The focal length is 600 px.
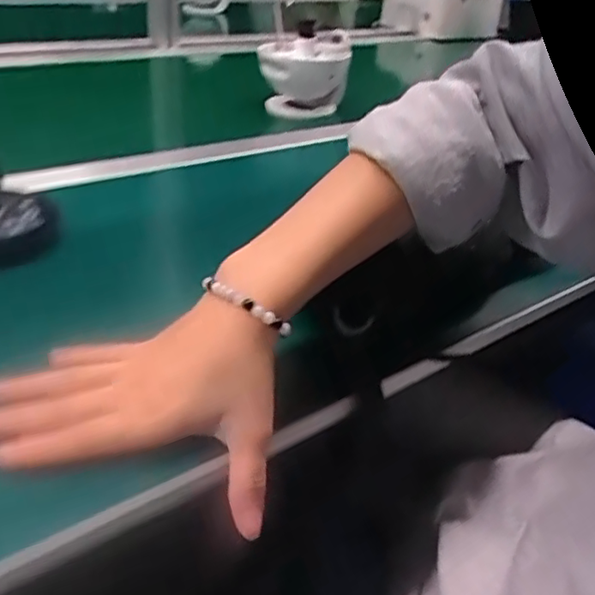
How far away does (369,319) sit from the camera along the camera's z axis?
0.405 m

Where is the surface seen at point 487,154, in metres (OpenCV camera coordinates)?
(0.107, -0.080, 0.337)

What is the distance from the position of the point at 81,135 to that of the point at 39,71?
0.832ft

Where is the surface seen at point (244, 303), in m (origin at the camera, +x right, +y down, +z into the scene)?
(-0.026, 0.003, 0.291)

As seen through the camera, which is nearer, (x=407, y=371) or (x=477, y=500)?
(x=407, y=371)

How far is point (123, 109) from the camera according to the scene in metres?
1.103

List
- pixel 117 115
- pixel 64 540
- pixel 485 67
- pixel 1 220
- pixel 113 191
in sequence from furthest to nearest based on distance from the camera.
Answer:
pixel 117 115 > pixel 113 191 > pixel 1 220 > pixel 485 67 > pixel 64 540

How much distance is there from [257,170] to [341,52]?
0.260 metres

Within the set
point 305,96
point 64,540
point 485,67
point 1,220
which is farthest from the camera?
point 305,96

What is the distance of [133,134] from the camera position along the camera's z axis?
1216 millimetres

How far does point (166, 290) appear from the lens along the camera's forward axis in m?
0.587

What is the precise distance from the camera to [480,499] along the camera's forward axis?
1.469 feet

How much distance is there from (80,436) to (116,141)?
1019 millimetres

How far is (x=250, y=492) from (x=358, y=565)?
475mm

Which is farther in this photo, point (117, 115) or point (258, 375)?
point (117, 115)

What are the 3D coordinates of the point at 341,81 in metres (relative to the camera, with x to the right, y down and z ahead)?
(0.059, -0.288, 0.796)

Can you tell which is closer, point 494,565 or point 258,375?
point 258,375

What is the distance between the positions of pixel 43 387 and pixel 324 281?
0.157 meters

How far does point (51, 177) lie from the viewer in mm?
550

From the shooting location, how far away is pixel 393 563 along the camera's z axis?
27.53 inches

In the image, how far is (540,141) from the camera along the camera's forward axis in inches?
13.02

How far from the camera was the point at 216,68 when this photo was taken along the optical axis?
1351mm

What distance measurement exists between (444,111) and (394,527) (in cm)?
52.3
